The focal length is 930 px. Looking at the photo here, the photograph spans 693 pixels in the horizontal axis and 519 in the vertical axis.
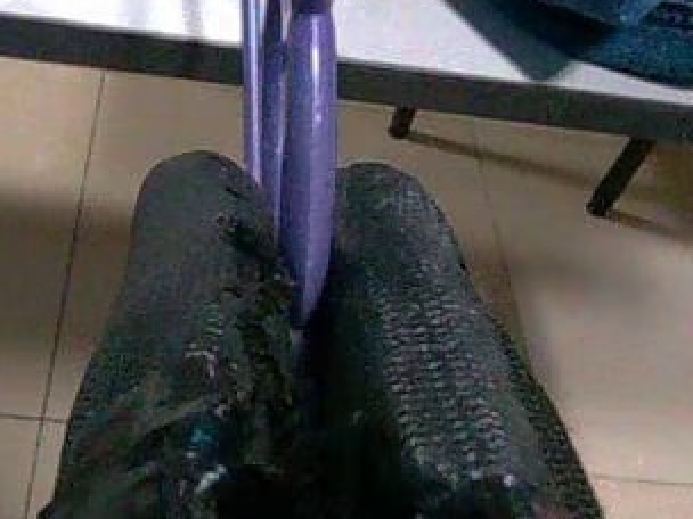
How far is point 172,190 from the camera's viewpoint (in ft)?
0.255

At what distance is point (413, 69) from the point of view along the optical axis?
0.886ft

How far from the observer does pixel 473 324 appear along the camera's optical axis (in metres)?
0.070

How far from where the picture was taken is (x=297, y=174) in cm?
7.3

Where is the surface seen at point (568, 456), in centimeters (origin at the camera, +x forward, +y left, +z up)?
(6.7, -1.5, -1.3)

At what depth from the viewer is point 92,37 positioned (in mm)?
252

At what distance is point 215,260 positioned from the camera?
0.069 meters

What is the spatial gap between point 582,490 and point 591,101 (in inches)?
9.49

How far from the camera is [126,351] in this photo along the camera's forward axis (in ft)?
0.210

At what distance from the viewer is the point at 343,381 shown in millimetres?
68

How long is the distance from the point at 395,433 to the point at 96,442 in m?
0.019

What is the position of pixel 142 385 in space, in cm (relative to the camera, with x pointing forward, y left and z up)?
(6.0, 1.4, -0.8)

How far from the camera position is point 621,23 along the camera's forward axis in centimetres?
26.9

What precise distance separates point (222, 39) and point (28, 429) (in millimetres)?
682

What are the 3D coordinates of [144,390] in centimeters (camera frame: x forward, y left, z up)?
(6.0, 1.3, -0.9)

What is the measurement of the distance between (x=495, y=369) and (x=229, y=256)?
0.021 metres
